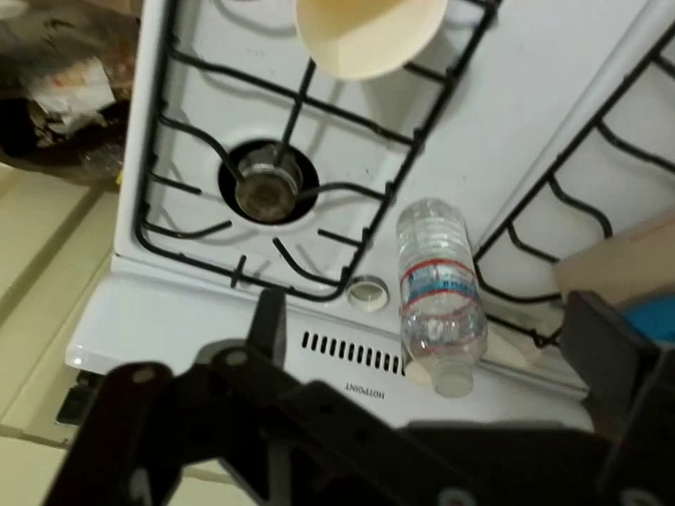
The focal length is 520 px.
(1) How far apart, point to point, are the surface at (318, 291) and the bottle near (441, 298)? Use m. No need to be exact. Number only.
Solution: 0.23
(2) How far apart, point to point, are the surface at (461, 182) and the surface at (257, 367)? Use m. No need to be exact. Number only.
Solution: 0.40
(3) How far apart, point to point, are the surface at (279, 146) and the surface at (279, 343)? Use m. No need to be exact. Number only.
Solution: 0.38
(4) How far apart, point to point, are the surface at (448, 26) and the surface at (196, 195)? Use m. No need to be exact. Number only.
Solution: 0.28
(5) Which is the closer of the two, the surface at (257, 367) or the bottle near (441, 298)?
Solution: surface at (257, 367)
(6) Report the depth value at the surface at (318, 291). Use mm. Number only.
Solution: 583
